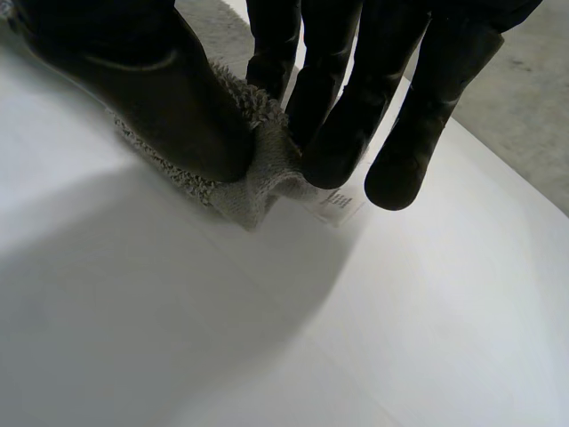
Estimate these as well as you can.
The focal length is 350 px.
- What is the direct line distance between the small white label seen at 338,205 and the spot at pixel 533,263, in centimeters? Format: JSON
- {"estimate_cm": 21.9}
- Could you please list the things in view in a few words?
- Black robotic fingers, grey towel with label, white surface
- How far away does the spot at pixel 300,354 sit from the point where this was shot, in centimeters? Format: JSON
- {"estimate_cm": 12.3}
- Compute the depth of the spot at pixel 412,292 in camera coordinates. Use centimeters. Format: JSON
- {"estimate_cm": 17.4}
- Estimate the camera's range to the small white label seen at 338,205. Use centimeters. Format: JSON
- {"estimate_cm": 18.9}
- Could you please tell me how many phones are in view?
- There are no phones in view.
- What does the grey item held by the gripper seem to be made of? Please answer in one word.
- Fabric
